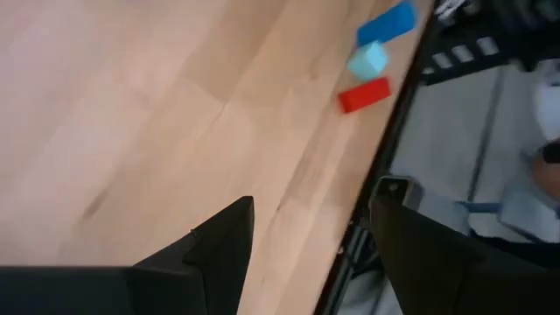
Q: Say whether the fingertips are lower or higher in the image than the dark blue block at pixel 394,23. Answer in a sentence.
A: The fingertips are lower in the image.
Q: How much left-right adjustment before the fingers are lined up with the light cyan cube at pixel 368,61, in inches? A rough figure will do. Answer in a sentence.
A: The off-center distance of the light cyan cube at pixel 368,61 from the gripper centerline is 4 in to the right.
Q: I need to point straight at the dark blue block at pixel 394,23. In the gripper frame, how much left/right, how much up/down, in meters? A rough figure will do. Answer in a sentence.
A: Aligning the claw with the dark blue block at pixel 394,23 in the tool frame takes 0.11 m to the right and 0.09 m up.
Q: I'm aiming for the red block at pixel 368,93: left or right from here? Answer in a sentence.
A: With the gripper as reference, the red block at pixel 368,93 sits to the right.
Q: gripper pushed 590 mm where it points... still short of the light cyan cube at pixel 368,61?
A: No.
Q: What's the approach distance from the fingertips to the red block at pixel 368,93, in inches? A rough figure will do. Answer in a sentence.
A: Along the tool axis, the red block at pixel 368,93 sits beyond the tool tip by 10 in.
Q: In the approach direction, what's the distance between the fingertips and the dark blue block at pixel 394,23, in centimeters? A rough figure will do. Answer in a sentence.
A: The axial distance from the jaws to the dark blue block at pixel 394,23 is 25 cm.
